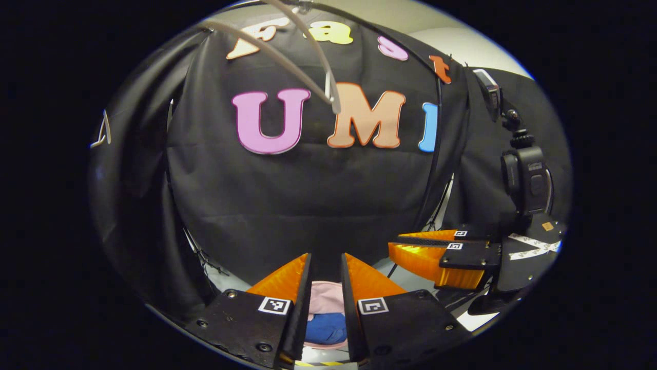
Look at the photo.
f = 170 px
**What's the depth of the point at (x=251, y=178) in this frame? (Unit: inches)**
22.4 in

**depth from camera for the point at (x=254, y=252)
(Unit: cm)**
66.4 cm

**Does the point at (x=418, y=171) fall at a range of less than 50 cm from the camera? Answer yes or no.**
No

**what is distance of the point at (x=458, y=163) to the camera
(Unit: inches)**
26.1 in

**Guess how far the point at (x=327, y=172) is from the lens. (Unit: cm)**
62.9 cm

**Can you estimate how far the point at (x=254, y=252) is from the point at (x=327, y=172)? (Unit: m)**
0.539 m

